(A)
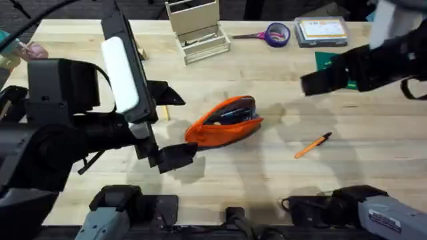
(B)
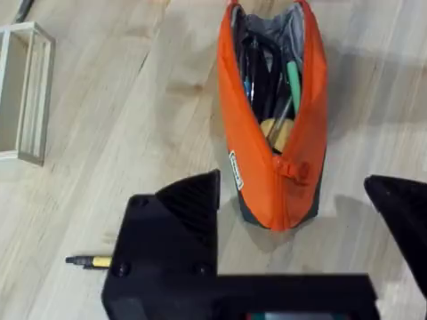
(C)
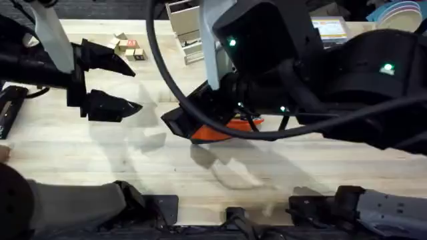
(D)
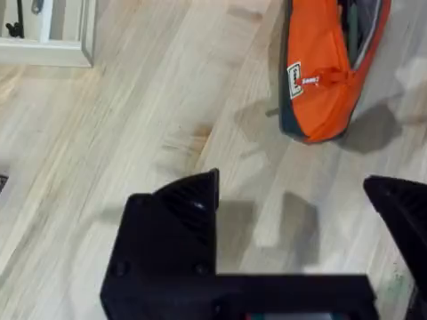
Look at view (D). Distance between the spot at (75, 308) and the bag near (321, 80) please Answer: 34.7 cm
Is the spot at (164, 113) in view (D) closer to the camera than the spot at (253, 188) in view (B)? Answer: no
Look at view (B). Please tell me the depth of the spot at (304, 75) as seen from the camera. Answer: 28.2 cm
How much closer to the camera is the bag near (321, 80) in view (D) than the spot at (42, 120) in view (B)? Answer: 9.3 cm
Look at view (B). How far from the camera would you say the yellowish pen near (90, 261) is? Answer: 36.0 cm
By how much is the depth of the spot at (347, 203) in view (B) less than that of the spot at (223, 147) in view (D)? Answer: 5.2 cm
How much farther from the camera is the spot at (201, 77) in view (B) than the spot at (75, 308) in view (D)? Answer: 6.2 cm
